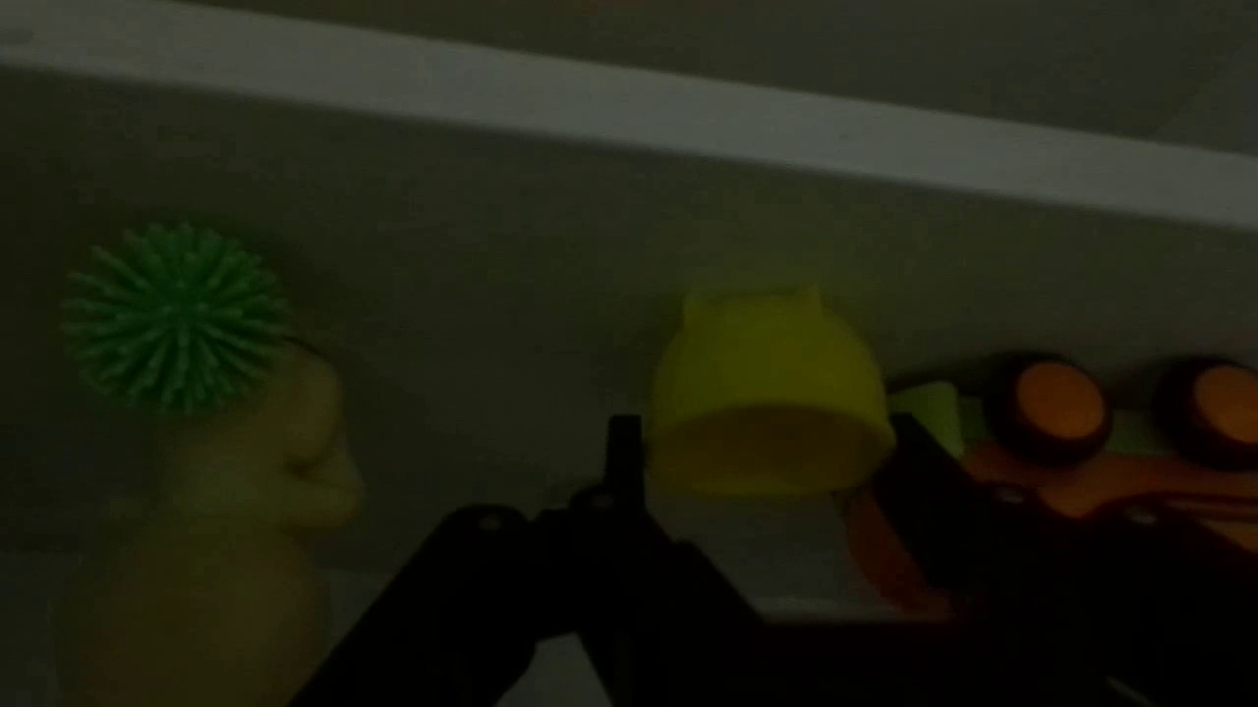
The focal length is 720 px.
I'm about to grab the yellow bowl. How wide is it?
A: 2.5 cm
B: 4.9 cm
B: 4.9 cm
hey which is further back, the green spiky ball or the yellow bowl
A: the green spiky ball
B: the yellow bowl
B: the yellow bowl
